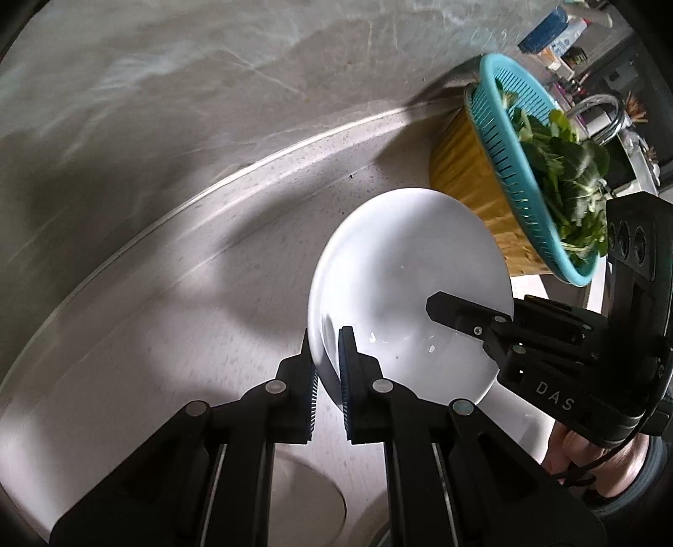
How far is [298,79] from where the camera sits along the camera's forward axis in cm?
11.7

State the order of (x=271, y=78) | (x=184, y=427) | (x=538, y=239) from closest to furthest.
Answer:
(x=184, y=427) → (x=271, y=78) → (x=538, y=239)

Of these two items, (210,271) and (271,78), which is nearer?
(271,78)

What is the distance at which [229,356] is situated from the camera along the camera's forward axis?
0.203m

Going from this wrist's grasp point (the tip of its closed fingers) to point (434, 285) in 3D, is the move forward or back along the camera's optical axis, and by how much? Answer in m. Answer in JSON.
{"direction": "forward", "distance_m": 0.034}

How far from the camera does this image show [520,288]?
32.5 centimetres

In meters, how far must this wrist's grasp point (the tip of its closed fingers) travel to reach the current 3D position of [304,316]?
0.102

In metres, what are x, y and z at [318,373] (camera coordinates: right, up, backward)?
(-0.005, -0.040, -0.096)

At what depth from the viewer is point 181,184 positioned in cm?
13.0

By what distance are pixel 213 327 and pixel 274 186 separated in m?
0.128

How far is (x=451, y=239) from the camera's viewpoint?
0.151 meters

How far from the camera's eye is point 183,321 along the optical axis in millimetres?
197

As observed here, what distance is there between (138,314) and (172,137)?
0.166m

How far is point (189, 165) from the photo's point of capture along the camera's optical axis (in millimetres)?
122

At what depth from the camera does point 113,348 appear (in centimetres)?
16.9

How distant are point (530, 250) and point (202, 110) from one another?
296mm

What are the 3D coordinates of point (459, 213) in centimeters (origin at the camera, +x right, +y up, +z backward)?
(7.8, 3.5, -14.1)

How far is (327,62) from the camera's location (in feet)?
0.376

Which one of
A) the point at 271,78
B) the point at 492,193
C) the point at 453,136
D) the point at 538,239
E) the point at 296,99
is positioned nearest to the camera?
the point at 271,78

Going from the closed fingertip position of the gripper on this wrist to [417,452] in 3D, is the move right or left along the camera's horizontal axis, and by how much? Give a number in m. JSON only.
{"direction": "right", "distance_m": 0.021}

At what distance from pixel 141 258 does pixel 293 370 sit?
0.426ft

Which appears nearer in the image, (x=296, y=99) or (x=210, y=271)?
(x=296, y=99)

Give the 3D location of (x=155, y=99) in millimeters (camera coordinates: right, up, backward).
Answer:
(-71, 70, -70)

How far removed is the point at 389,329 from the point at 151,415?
22.2 cm

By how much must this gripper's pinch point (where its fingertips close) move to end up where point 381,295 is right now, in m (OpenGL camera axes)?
(0.033, 0.020, -0.032)

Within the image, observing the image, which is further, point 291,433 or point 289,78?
point 289,78

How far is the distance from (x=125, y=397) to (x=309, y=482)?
19.4 centimetres
